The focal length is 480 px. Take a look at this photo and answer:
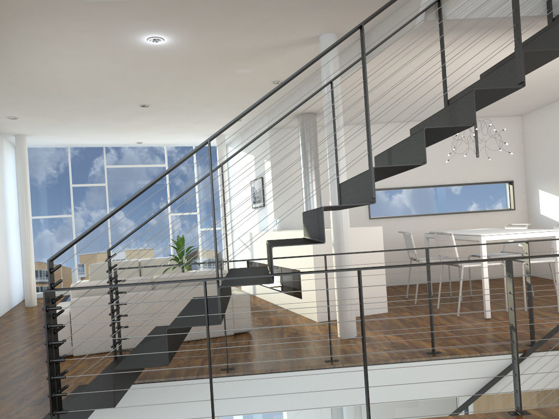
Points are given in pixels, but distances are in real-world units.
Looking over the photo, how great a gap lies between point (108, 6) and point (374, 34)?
6.43 ft

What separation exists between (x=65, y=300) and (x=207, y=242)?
3.80 meters

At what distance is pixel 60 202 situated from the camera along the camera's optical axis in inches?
310

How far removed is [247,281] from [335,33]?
240 centimetres

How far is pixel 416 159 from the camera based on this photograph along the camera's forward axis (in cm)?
234

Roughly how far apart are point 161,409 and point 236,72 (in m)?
3.07

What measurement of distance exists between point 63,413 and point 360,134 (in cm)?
527

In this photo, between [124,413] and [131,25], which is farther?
[131,25]

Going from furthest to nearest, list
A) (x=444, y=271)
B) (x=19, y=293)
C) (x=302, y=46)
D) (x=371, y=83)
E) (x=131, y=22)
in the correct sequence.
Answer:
(x=19, y=293), (x=444, y=271), (x=371, y=83), (x=302, y=46), (x=131, y=22)

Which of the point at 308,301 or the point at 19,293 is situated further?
the point at 19,293

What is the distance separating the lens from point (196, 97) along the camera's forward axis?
5414 millimetres

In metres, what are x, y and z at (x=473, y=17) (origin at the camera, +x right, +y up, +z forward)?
(1.27, 1.35, 3.18)

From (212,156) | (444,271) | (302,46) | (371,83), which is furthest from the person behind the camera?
(212,156)

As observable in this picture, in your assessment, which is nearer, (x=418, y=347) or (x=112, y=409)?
(x=112, y=409)

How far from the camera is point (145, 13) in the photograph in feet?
10.7

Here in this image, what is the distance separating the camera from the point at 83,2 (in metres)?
3.05

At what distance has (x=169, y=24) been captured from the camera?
3454mm

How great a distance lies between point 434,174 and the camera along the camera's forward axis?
21.6ft

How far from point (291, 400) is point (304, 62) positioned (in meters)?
2.96

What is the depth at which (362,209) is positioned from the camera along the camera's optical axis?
6515mm

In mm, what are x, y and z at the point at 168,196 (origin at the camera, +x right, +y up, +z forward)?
(-1920, 443, 8405)

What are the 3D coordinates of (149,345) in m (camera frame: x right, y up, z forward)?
(-0.69, -0.65, 2.55)

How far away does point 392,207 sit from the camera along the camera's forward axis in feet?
21.7
